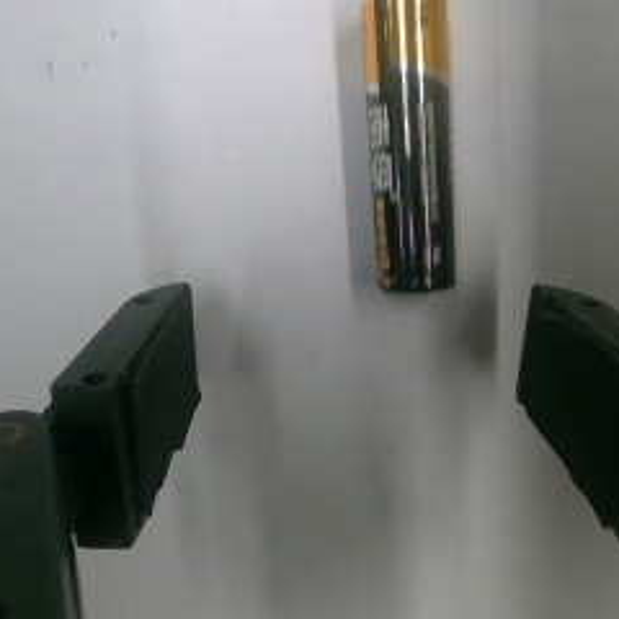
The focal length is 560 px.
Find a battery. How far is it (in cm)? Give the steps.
Position in the image: (403, 70)
Endpoints: (370, 146), (450, 143)
Size in pixels = sqrt((450 - 370)^2 + (146 - 143)^2) = 80 px
Physical size ≈ 1.3 cm
Distance from the camera = focal length * physical size / size in pixels = 560 * 1.3 / 80 = 9.1 cm
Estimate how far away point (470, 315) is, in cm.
11.1
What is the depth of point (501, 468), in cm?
11.9
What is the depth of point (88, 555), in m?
0.119
